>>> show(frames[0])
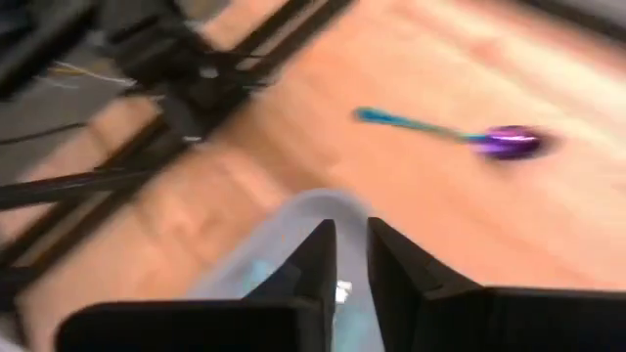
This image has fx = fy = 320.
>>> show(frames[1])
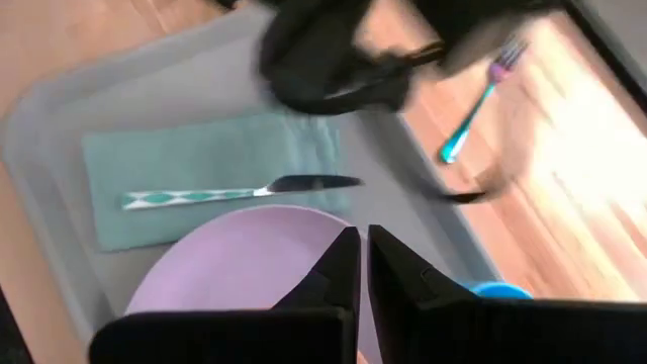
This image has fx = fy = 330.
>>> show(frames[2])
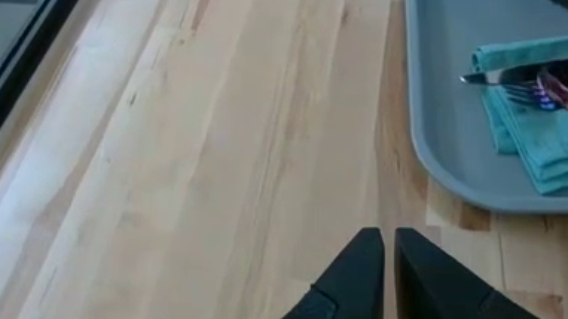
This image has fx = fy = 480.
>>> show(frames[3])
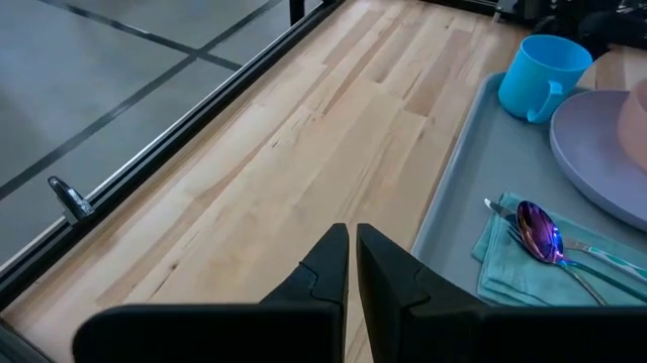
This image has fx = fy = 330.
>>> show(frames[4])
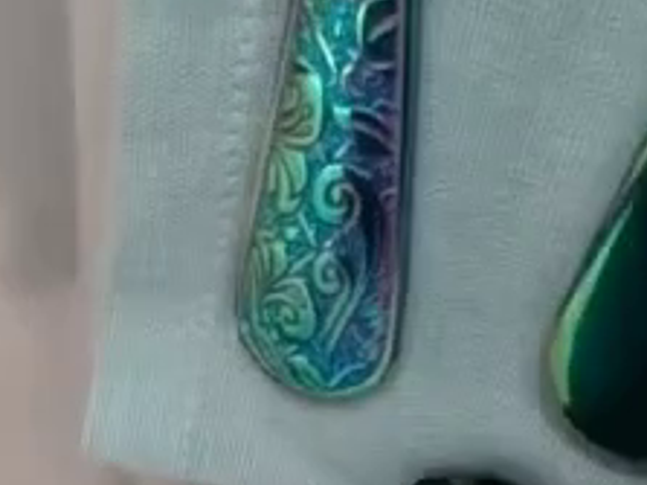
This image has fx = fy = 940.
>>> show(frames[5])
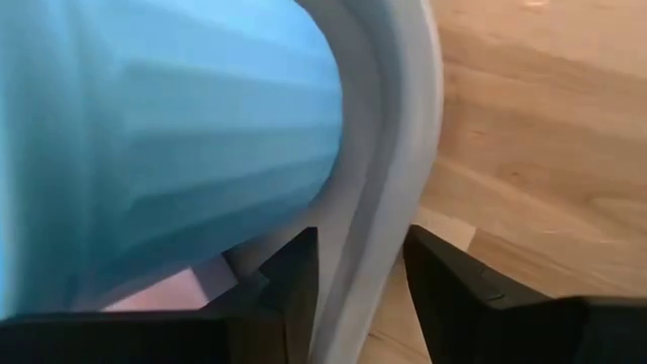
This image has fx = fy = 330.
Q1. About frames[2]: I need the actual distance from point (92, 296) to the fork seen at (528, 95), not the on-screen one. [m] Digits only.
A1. 0.345

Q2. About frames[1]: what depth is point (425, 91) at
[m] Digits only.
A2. 0.392

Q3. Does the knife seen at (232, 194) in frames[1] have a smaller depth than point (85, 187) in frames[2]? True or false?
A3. true

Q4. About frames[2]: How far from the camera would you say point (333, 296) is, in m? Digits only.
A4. 0.072

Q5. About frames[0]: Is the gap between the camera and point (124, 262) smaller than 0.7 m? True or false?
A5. true

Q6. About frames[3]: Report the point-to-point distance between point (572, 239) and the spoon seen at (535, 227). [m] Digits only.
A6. 0.047

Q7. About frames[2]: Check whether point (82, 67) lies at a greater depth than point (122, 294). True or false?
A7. true

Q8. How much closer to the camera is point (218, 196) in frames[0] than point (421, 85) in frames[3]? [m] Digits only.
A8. 0.134

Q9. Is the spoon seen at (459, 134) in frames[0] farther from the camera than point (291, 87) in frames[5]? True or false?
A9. true

